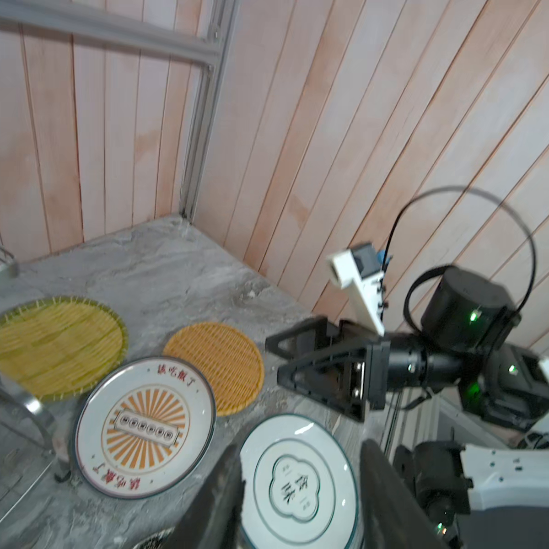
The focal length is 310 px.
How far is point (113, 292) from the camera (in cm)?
58.1
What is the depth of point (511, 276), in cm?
61.7
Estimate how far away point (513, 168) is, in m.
0.548
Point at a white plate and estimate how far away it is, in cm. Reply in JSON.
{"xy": [145, 422], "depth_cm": 44.0}
